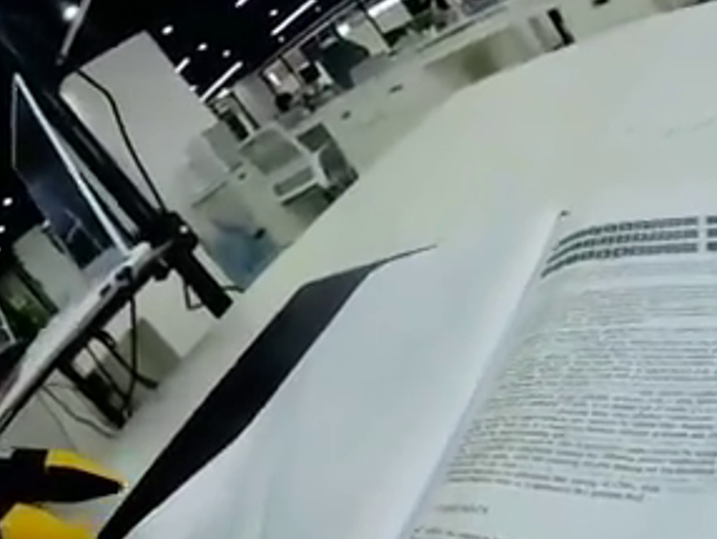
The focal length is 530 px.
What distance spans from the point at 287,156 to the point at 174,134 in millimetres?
1660

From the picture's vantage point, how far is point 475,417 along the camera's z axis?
0.214 meters

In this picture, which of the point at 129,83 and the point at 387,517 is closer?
the point at 387,517

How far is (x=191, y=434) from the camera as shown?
1.310ft

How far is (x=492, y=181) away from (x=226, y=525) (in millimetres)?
369

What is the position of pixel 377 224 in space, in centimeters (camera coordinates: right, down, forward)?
(2.0, -4.9, 57.5)

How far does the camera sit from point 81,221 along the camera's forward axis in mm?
563

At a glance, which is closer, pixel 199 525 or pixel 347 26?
pixel 199 525

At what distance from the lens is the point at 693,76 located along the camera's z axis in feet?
1.422

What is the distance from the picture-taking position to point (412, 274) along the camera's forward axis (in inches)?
15.56

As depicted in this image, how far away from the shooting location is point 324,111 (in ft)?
10.957

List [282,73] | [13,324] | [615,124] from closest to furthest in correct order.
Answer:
[615,124], [13,324], [282,73]

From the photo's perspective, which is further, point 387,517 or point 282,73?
point 282,73

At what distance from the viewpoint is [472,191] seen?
1.591 feet

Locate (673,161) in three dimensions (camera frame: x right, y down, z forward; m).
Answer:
(0.213, -0.084, 0.315)

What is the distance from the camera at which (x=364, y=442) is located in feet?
0.808

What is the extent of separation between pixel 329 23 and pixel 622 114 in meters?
5.662

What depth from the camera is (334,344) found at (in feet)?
1.223

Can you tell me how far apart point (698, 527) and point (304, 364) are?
11.68 inches

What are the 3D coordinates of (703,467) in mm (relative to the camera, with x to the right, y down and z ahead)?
(106, 54, 129)

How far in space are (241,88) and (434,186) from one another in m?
5.307

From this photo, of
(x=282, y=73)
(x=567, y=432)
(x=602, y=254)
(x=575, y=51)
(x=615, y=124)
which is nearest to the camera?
(x=567, y=432)

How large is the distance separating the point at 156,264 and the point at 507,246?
39.3 cm
